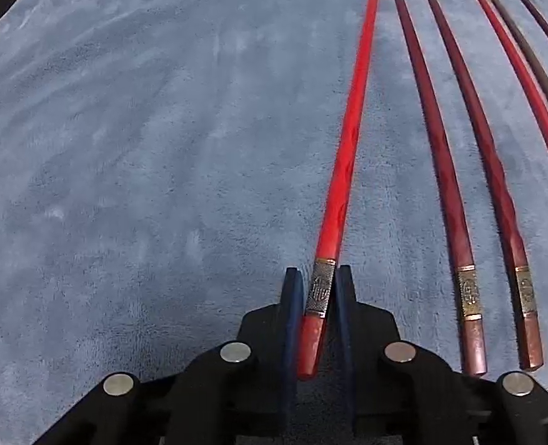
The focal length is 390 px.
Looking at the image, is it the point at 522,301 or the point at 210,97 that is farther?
the point at 210,97

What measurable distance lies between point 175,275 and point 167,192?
33 millimetres

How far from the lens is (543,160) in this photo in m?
0.148

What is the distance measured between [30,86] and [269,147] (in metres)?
0.144

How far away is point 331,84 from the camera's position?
166 mm

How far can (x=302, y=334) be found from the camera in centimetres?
12.2

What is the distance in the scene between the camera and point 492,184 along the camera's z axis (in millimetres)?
141

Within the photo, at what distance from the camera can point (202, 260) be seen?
0.134 meters

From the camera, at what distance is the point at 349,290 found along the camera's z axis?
0.363 ft

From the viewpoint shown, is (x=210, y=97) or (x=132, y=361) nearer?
(x=132, y=361)

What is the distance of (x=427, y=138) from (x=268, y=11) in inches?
4.47

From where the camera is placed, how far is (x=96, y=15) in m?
0.197

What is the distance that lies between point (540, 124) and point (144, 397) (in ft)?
0.659

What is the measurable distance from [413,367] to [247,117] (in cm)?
12.0

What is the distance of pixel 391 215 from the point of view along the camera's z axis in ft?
0.455

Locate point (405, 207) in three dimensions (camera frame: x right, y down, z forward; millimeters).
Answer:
(50, -5, 140)

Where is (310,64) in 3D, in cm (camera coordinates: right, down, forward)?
(1.6, -7.5, 17.2)

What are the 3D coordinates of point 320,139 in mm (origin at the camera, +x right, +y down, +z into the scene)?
(19, -34, 153)

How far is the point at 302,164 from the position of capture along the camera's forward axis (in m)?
0.149

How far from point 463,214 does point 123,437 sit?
5.26 inches

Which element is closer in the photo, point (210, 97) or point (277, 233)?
point (277, 233)
